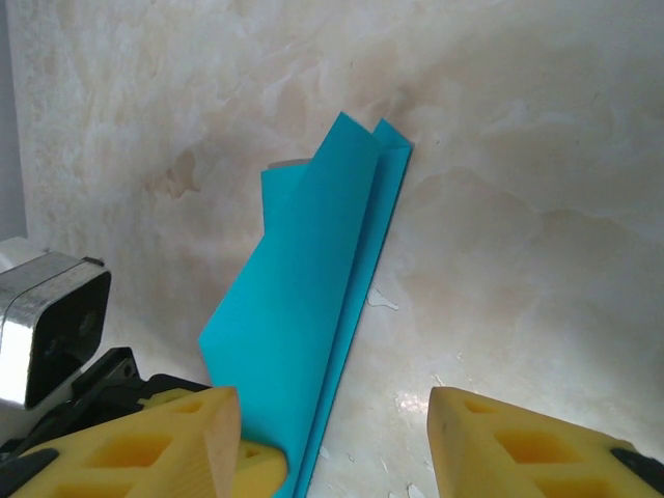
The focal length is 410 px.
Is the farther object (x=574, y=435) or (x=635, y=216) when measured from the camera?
(x=635, y=216)

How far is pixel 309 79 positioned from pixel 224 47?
0.233 feet

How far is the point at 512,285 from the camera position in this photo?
0.117m

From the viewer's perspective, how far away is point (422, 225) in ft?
0.447

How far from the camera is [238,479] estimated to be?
151mm

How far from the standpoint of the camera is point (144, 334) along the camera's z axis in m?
0.314

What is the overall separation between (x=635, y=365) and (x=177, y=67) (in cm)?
26.2

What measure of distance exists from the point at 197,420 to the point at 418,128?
0.354ft

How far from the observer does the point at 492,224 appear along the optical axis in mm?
120

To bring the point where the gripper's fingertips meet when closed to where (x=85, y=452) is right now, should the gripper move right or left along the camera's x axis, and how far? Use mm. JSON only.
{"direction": "left", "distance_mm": 39}

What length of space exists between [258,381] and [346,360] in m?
0.036

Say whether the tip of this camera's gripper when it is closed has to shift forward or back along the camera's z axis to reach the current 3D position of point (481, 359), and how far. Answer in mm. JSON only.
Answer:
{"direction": "forward", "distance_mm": 32}

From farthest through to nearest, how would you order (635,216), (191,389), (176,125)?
1. (176,125)
2. (191,389)
3. (635,216)

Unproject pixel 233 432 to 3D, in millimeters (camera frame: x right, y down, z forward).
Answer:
(-22, 39, 89)

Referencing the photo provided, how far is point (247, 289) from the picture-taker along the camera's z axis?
0.455 ft

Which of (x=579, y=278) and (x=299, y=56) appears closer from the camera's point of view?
(x=579, y=278)

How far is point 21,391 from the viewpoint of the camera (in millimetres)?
137

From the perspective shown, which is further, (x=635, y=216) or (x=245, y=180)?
(x=245, y=180)

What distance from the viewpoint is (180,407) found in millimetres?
79

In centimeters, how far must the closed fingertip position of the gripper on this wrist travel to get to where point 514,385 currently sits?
5.9

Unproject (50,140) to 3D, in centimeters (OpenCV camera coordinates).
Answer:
(-32.9, -13.2, 47.1)

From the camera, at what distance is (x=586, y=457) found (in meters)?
0.062

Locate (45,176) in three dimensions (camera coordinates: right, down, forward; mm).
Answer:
(-359, -96, 505)

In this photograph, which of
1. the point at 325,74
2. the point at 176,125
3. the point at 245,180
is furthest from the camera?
the point at 176,125

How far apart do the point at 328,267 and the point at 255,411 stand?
0.222 feet

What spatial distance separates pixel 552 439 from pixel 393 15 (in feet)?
0.437

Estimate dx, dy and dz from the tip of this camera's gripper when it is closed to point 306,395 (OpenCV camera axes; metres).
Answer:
(-0.011, 0.020, 0.066)
